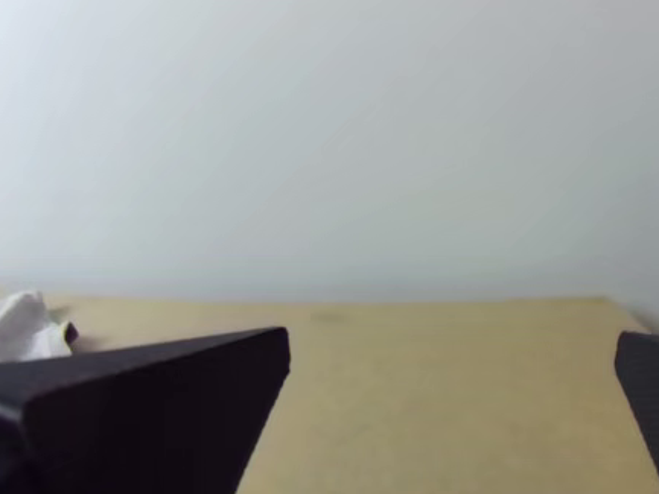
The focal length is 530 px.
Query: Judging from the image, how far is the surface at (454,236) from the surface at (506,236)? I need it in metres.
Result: Approx. 0.062 metres.
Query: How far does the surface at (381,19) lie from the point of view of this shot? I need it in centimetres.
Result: Approx. 53.7 centimetres.
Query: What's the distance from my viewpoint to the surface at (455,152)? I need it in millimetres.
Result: Approx. 567 millimetres.
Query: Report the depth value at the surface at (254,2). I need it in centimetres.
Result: Approx. 54.5 centimetres.
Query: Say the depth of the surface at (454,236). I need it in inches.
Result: Approx. 23.3 inches.
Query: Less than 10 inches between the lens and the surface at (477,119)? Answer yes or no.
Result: No.
